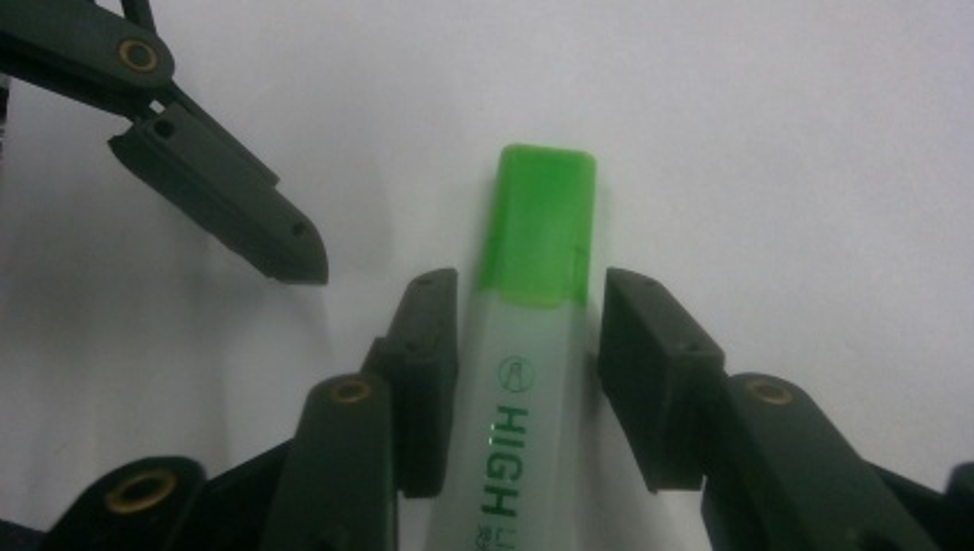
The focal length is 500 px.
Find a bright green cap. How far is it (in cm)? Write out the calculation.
Position in the image: (538, 235)
Edge pixels: (493, 221), (589, 233)
Size in the image = √((589 − 493)² + (233 − 221)²) = 97 px
Physical size ≈ 1.9 cm
Depth = focal length × physical size ÷ size in the image = 500 × 1.9 ÷ 97 = 9.8 cm
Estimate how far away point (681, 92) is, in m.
0.142
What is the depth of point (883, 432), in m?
0.102
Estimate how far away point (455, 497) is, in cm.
7.7
